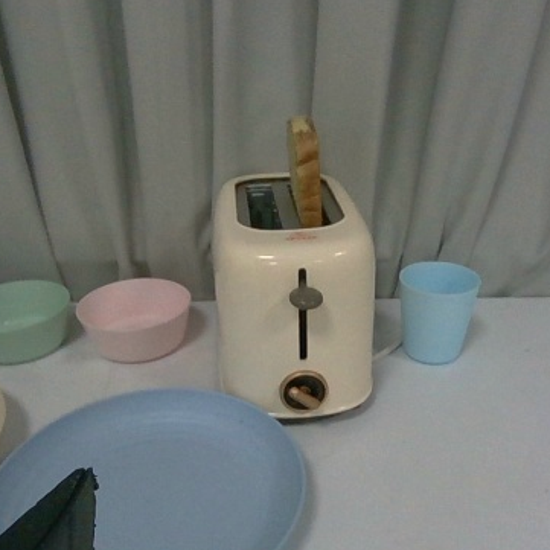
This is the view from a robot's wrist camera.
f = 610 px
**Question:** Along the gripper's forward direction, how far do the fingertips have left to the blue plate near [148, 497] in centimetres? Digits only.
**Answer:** 25.5

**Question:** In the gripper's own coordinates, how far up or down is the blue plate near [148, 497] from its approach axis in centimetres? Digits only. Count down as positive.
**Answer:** 26.0

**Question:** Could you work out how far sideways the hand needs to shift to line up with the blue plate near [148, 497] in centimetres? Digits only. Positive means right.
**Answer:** -9.8

